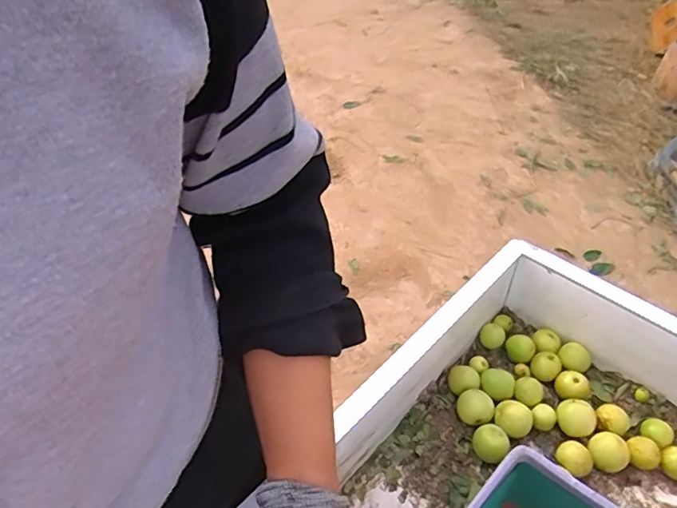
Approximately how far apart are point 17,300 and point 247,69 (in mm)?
157

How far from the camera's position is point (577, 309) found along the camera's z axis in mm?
546

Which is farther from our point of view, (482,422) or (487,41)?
(487,41)

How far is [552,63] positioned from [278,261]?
8.004 feet

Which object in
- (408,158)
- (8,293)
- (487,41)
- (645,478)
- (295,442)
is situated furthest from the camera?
(487,41)

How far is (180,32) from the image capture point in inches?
7.00

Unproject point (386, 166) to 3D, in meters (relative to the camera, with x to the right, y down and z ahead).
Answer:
(0.177, -0.321, 1.877)

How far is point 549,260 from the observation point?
21.52 inches

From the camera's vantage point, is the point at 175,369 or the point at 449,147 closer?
the point at 175,369

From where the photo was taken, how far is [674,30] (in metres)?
2.27

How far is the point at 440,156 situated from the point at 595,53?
44.72 inches

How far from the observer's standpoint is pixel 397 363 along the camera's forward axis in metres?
0.49

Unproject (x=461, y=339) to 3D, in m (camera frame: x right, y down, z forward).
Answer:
(0.139, 0.096, 0.577)

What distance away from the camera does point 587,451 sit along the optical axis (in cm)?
49.1

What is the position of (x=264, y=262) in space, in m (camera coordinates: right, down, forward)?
(-0.047, 0.005, 0.326)

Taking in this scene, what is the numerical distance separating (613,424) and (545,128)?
176.5 cm

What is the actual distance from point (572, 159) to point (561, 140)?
114mm

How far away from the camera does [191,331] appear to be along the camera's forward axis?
0.31m

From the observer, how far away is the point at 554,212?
1.72 m

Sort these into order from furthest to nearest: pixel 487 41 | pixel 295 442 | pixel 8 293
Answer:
pixel 487 41 > pixel 295 442 > pixel 8 293

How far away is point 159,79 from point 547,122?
2.17 meters

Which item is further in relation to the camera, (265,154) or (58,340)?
(265,154)

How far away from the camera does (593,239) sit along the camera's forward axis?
167.0 centimetres
